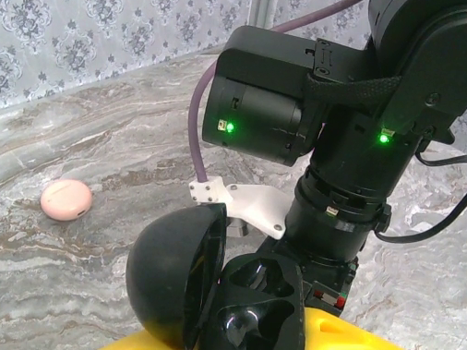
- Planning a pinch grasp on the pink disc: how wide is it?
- 4.9 cm.
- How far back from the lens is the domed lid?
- 6.2 cm.
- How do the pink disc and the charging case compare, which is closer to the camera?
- The charging case.
